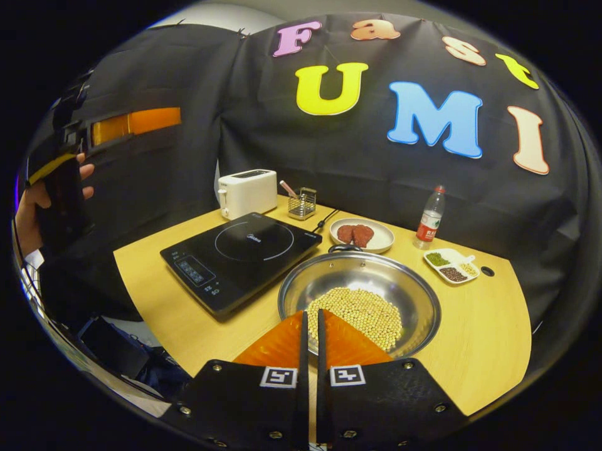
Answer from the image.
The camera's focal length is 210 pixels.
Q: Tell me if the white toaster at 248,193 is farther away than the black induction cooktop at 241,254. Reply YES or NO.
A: YES
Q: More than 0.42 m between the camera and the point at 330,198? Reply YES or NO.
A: YES
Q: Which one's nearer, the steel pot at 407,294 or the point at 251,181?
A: Closer: the steel pot at 407,294
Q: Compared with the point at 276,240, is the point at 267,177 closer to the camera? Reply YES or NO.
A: NO
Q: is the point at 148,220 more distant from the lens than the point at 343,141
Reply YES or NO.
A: YES
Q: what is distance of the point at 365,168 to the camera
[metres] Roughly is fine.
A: 0.70 m from the camera.
